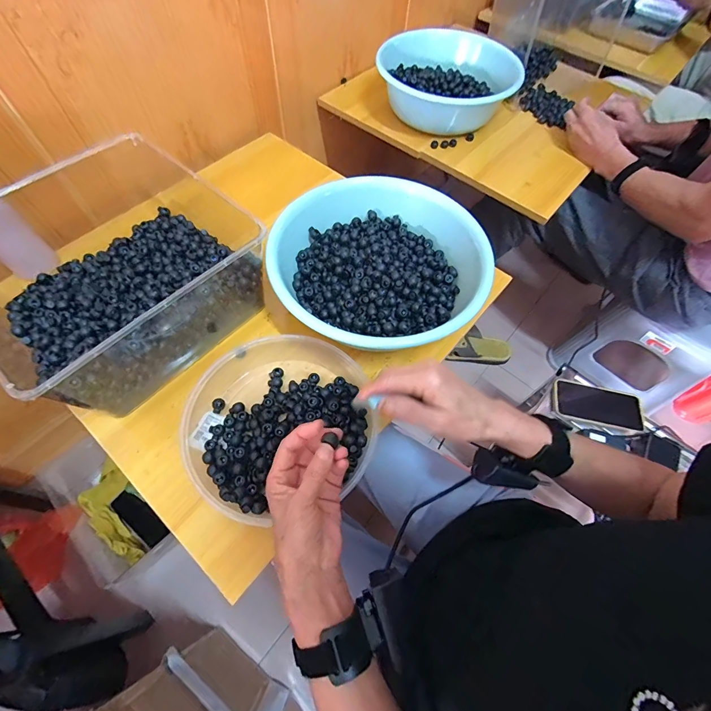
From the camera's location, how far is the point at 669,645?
261 mm

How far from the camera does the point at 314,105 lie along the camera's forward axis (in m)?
0.819

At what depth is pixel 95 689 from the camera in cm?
52.9

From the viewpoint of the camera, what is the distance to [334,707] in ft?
0.865

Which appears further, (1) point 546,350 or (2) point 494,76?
(1) point 546,350

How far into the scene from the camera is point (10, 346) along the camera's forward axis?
41.8cm

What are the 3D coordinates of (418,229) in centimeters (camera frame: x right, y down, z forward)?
(10.4, -20.7, 58.4)

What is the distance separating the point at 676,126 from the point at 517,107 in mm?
337

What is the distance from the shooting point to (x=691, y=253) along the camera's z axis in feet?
2.141

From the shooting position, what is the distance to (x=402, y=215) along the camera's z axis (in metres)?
0.578

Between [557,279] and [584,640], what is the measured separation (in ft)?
3.823

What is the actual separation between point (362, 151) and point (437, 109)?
0.271 meters

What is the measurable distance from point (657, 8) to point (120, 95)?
1416 millimetres

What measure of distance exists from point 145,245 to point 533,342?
3.455 feet

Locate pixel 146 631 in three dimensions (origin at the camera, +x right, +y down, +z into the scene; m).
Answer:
(-0.425, 0.560, 0.718)

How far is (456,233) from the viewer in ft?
1.764

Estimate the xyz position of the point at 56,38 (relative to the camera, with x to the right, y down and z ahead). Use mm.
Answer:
(-387, -410, 457)

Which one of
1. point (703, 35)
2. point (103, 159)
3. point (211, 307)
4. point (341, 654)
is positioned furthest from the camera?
point (703, 35)

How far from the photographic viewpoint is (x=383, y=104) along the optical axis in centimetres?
79.2

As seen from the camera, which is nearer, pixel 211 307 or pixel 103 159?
pixel 211 307

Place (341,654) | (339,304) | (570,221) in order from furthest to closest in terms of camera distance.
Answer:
1. (570,221)
2. (339,304)
3. (341,654)

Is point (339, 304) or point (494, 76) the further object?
point (494, 76)

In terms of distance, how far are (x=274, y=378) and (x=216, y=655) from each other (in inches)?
25.17
